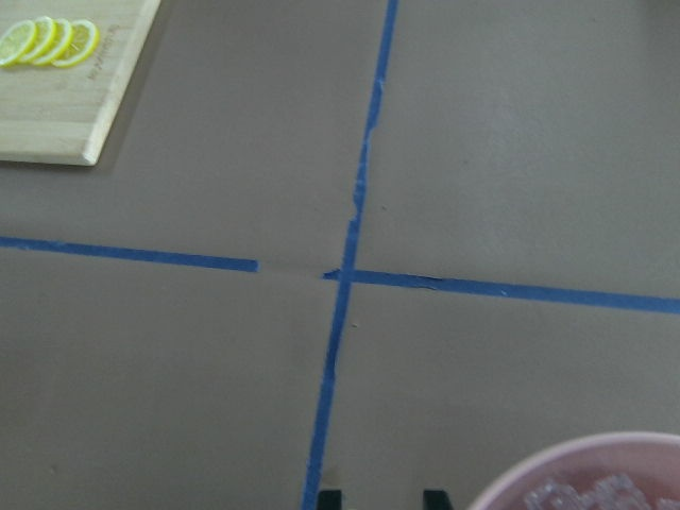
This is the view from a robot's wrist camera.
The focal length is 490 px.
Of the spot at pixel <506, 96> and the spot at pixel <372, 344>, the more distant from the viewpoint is the spot at pixel <506, 96>.
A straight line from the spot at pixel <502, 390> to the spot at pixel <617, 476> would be 83 millimetres long.
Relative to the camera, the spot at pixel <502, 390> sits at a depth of 322 millimetres.
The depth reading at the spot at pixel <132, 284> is 408 millimetres.
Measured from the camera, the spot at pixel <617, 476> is 252 millimetres away.
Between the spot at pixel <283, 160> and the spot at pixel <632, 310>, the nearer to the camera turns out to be the spot at pixel <632, 310>.
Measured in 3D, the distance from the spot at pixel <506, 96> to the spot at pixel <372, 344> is 231 millimetres.
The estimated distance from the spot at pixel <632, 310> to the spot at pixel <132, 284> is 376 millimetres.
